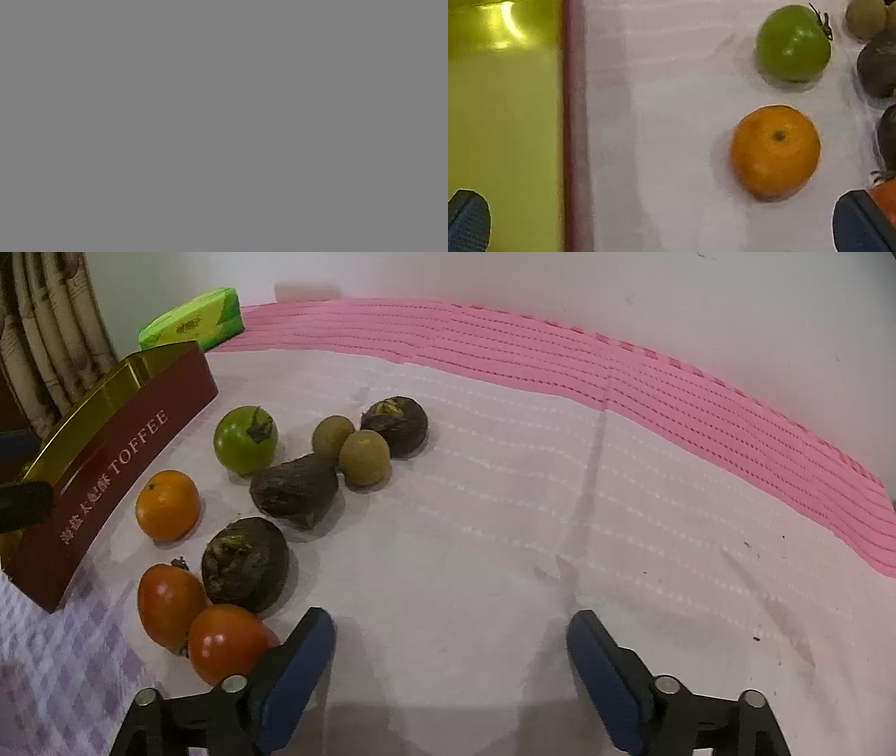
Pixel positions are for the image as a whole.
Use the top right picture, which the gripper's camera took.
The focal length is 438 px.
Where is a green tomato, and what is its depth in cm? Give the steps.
Location: (792, 43)
Edges: (793, 4), (793, 85)
Size in pixels = 85 - 4 = 81 px
Physical size ≈ 3.9 cm
Depth = focal length × physical size / size in pixels = 438 × 3.9 / 81 = 21.1 cm
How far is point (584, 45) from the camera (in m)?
0.237
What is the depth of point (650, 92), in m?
0.218
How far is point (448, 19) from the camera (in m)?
0.250
